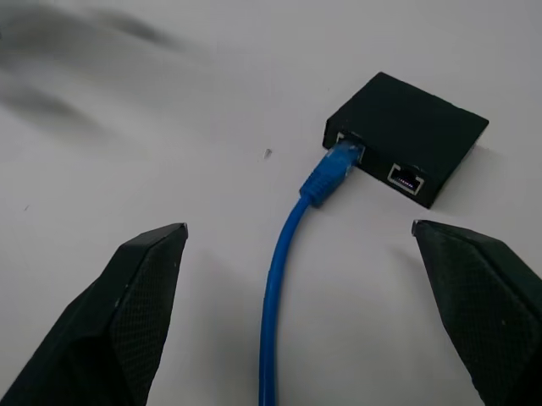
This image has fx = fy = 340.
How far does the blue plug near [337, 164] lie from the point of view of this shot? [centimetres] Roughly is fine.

About 14 cm from the camera.

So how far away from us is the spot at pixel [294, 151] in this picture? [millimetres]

163 mm.

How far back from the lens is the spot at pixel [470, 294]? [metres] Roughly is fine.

The camera is 0.07 m from the spot at pixel [470, 294].

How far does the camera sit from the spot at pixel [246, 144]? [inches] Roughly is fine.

7 in or so.

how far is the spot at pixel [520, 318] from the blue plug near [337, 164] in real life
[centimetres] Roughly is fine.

I'd say 9 cm.

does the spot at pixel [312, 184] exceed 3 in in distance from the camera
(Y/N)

Y

